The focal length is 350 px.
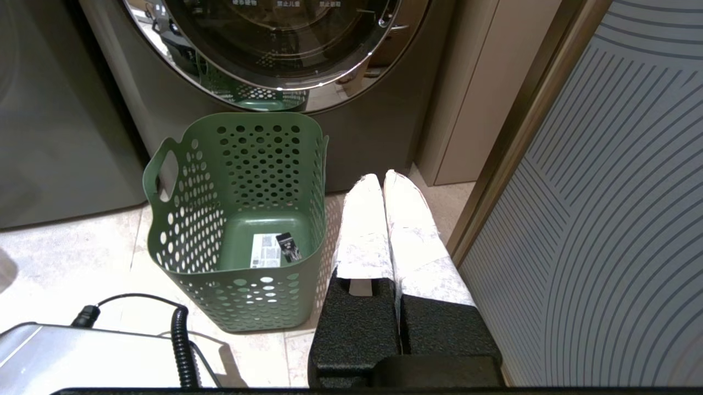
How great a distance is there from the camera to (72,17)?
0.61m

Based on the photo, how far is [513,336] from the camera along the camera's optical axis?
23.70 inches

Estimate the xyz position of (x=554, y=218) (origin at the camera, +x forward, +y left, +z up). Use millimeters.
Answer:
(465, -265, -28)

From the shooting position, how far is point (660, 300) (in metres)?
0.36

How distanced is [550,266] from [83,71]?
86.8cm

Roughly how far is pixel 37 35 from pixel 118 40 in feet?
0.42

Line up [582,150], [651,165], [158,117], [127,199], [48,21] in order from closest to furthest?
[651,165] → [582,150] → [48,21] → [158,117] → [127,199]

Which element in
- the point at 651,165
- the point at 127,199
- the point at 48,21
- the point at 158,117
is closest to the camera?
the point at 651,165

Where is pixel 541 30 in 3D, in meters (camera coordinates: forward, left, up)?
(0.741, -0.396, 0.351)

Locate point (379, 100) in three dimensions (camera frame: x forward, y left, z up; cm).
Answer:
(81.3, -5.8, 22.3)

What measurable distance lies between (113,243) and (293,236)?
1.419 feet

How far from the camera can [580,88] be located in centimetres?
40.8

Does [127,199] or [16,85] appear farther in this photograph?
[127,199]

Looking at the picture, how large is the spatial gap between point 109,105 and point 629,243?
909 mm

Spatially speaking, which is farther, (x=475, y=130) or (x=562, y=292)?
(x=475, y=130)

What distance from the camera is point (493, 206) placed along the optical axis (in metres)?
0.50

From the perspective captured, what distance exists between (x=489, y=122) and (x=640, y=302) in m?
0.61

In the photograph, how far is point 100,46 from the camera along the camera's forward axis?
0.63 metres

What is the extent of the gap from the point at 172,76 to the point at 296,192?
0.37 metres

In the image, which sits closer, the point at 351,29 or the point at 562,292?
the point at 562,292

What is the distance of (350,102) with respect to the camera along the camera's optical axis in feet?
2.60

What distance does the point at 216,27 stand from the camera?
24.25 inches

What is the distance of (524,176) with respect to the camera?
18.73 inches
